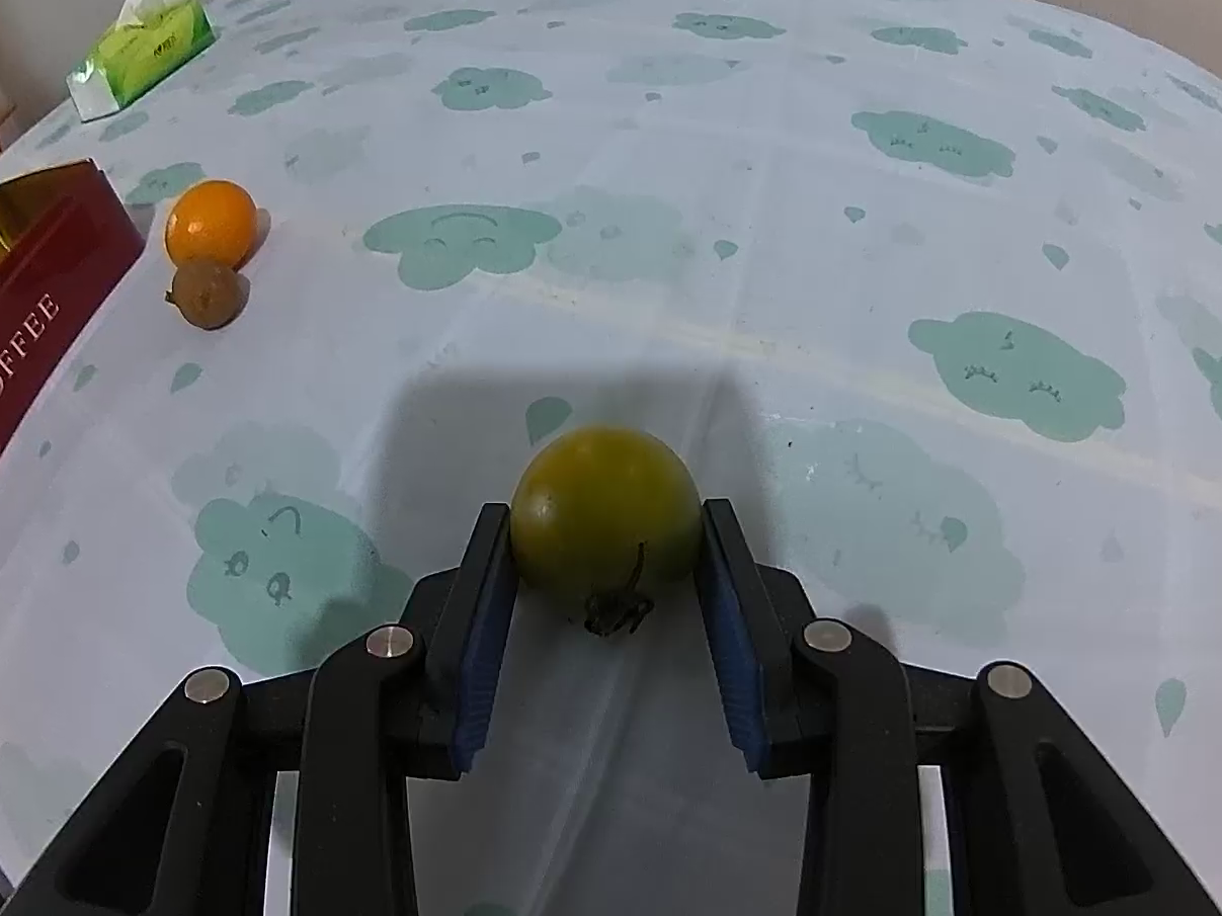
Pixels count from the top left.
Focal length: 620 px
- What is the distance between the camera and the brown fruit at (211, 295)? Answer in millimeters. No need to be exact.
- around 173 millimetres
- What does the green tomato at (604, 505) measure across? Answer in millimeters. No need to be exact.
- around 33 millimetres
